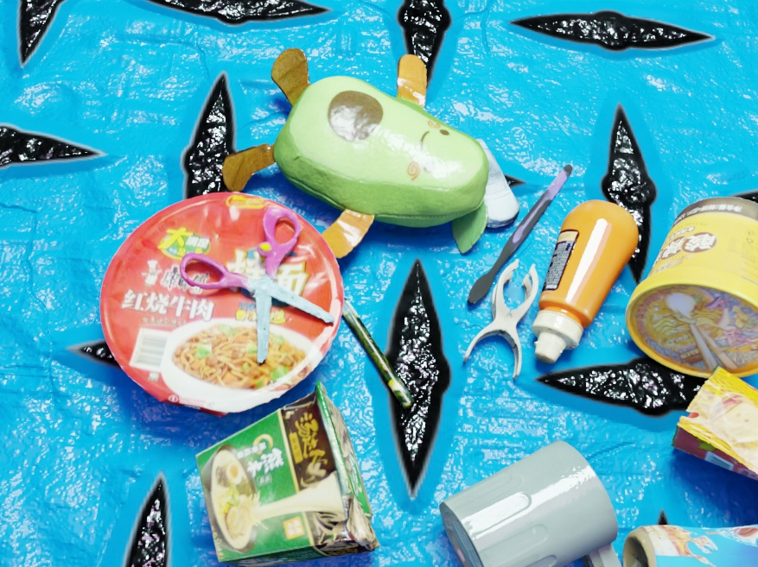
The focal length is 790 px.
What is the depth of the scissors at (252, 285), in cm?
62.3
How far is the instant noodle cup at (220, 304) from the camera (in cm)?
65.4
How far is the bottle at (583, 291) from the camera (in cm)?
68.2
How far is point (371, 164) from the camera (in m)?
0.667
